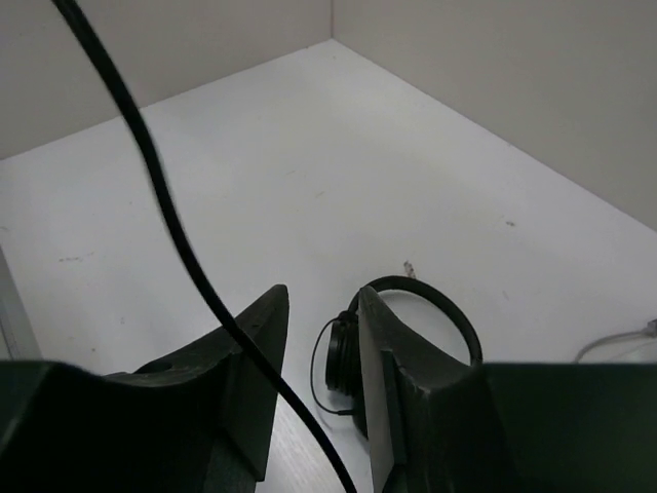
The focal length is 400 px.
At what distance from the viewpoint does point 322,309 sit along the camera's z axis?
459mm

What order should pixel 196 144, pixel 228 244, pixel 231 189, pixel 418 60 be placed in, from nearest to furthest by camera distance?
pixel 228 244, pixel 231 189, pixel 196 144, pixel 418 60

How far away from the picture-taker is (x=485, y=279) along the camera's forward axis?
19.18 inches

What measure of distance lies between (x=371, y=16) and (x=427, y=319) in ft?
1.957

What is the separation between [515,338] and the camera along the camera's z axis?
43.9 cm

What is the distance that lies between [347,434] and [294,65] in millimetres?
686

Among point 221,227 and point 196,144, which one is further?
point 196,144

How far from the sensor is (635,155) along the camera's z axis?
1.673ft

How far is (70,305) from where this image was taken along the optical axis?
45.9cm

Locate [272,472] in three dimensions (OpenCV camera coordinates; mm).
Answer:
(-58, 204, 356)

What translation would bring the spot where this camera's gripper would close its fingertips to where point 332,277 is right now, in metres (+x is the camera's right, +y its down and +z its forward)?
(-0.001, 0.022, 0.338)

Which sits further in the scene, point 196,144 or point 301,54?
point 301,54

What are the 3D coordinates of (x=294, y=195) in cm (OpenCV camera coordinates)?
(-6.1, -6.8, 57.2)

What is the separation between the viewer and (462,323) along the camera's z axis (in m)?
0.431

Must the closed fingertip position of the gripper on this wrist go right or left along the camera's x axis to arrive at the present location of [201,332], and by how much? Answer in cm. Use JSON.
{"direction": "left", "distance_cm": 14.3}

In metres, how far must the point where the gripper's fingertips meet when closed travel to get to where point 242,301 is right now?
0.335

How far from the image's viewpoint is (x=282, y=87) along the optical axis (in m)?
0.747

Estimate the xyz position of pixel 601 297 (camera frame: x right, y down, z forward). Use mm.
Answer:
(312, 64, 473)

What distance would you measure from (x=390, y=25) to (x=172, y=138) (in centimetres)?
43.3

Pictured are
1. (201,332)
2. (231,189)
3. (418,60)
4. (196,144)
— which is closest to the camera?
(201,332)

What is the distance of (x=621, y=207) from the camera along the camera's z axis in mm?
559

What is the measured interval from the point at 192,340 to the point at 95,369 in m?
0.099

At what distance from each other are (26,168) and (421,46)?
663 mm

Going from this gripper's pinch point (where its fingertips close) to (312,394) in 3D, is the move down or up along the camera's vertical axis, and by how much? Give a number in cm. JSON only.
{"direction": "down", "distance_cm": 13.1}

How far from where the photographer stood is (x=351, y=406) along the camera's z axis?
0.389 meters

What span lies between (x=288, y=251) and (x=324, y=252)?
45mm

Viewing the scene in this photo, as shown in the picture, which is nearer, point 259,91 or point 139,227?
point 139,227
